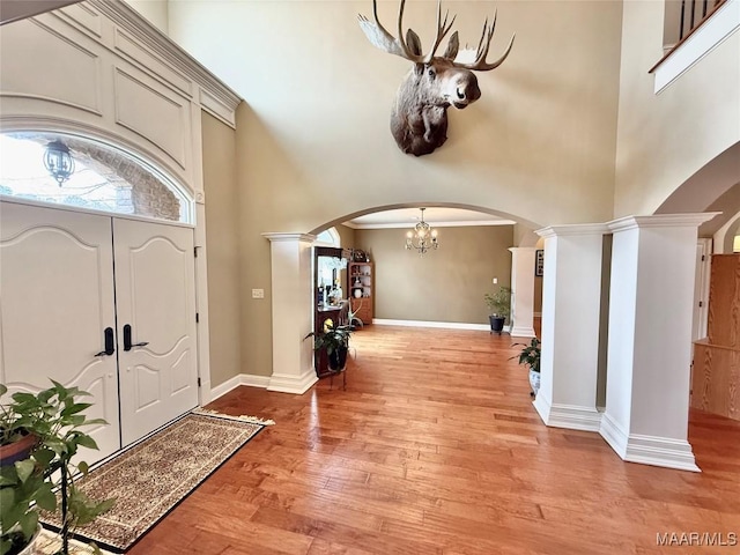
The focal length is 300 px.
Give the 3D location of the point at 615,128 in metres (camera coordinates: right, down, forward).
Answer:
(2.28, -1.38, 2.81)

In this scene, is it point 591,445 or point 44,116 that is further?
point 591,445

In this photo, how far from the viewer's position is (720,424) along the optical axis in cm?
298

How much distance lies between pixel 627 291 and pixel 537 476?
1.66 metres

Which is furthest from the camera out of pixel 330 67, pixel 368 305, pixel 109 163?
pixel 368 305

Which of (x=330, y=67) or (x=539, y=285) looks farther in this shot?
(x=539, y=285)

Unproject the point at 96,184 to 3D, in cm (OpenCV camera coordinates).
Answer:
(-219, -75, 244)

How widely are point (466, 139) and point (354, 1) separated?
80.5 inches

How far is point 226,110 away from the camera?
363cm

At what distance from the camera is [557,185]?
117 inches

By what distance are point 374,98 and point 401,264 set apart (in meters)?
5.16

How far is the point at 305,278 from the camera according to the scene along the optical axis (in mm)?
3877

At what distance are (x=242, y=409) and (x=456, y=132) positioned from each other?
3.72 meters

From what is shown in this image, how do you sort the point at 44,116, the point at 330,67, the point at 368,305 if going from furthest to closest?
the point at 368,305 > the point at 330,67 > the point at 44,116

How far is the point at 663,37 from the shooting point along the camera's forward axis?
226 cm

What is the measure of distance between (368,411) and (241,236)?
2626 mm

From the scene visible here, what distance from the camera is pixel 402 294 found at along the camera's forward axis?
8211mm

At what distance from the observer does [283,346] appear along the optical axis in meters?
3.82

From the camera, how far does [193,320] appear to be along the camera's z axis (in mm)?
3252

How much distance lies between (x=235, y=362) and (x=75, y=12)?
345 cm

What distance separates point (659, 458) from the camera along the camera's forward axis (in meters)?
2.40

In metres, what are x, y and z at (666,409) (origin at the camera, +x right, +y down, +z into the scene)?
(2.36, 1.05, 2.42)

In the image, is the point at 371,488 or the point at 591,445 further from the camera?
the point at 591,445
